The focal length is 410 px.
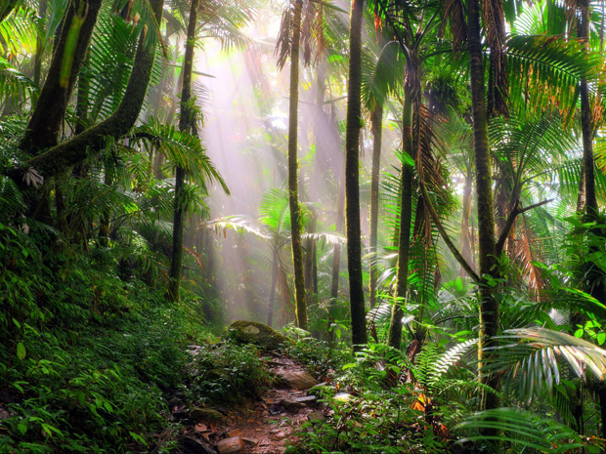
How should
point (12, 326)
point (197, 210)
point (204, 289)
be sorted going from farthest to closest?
point (204, 289) → point (197, 210) → point (12, 326)

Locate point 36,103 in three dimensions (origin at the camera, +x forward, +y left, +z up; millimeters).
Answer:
(5236, 3443, 1591)

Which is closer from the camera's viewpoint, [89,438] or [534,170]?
[89,438]

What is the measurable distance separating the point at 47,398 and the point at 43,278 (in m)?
2.18

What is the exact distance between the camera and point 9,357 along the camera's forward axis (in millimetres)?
3162

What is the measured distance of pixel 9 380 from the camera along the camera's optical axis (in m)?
2.97

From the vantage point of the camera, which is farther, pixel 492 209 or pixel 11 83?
pixel 11 83

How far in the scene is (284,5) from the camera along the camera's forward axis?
28.5 ft

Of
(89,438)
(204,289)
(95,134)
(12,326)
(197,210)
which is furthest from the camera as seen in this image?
(204,289)

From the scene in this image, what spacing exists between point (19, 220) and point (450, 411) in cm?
479

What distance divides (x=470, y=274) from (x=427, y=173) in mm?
2167

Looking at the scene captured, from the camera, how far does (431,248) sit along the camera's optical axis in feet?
18.4

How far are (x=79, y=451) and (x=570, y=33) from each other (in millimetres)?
8341

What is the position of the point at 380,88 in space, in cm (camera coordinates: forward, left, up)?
(707, -134, 239)

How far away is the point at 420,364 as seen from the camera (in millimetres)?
3844

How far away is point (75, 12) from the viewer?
5.46 meters

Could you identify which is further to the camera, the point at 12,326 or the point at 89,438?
the point at 12,326

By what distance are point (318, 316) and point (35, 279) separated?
813 centimetres

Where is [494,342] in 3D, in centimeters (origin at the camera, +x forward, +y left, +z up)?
(358, -166, -100)

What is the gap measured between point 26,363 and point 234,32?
13.3 m

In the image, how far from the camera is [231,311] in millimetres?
22835

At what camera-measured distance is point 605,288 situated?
4.38m

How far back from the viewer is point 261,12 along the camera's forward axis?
51.7 ft
